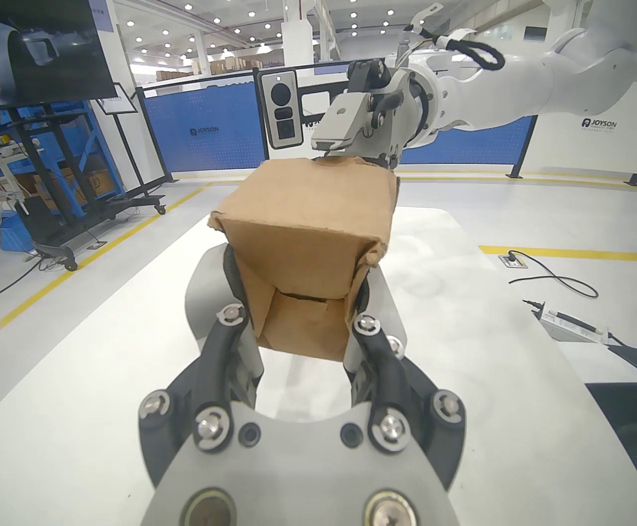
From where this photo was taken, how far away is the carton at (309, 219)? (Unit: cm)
10.1 centimeters
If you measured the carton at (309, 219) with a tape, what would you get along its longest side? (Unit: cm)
11.2 centimeters
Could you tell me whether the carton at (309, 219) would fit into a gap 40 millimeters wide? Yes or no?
no
